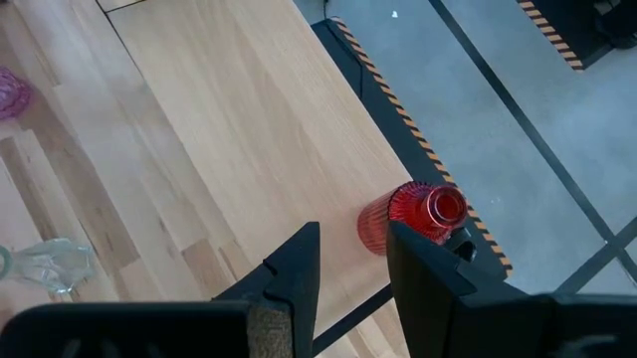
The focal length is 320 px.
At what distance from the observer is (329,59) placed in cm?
38.3

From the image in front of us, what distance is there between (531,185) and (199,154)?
1.722 m

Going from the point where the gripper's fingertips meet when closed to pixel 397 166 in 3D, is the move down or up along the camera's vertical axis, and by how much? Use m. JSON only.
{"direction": "up", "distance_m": 0.033}

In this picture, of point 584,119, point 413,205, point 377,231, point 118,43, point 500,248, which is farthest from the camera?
point 584,119

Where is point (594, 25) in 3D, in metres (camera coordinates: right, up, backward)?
(1.641, 0.938, -1.936)

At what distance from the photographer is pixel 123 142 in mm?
453

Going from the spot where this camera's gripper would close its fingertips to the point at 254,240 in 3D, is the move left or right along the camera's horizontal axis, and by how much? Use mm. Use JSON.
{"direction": "left", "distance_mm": 79}

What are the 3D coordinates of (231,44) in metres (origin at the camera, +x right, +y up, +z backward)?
(-0.106, 0.153, -0.362)

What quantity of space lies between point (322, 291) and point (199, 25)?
1.050 ft

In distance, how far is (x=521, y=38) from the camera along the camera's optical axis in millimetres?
1848

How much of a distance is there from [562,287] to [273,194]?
171.4 cm

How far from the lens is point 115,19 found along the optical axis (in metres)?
0.342

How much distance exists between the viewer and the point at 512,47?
1815 millimetres

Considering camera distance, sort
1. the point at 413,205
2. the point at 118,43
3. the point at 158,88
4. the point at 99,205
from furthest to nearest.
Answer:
the point at 118,43
the point at 99,205
the point at 158,88
the point at 413,205

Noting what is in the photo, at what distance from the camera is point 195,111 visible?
0.334 m

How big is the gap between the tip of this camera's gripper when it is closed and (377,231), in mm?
182

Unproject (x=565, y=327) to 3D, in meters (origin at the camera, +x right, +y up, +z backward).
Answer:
(0.027, -0.017, -0.036)

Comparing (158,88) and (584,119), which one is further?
(584,119)

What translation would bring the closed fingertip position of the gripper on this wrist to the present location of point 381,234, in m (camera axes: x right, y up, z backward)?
(0.039, -0.029, -0.172)

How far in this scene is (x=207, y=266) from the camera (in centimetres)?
43.4

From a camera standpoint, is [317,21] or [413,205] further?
[317,21]

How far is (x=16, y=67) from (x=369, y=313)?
0.575m

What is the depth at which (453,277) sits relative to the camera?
0.066m

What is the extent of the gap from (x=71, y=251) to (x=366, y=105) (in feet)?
4.238

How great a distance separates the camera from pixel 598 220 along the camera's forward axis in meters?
1.624

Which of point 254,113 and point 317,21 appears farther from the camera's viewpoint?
point 317,21

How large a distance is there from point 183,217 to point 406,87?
1404 millimetres
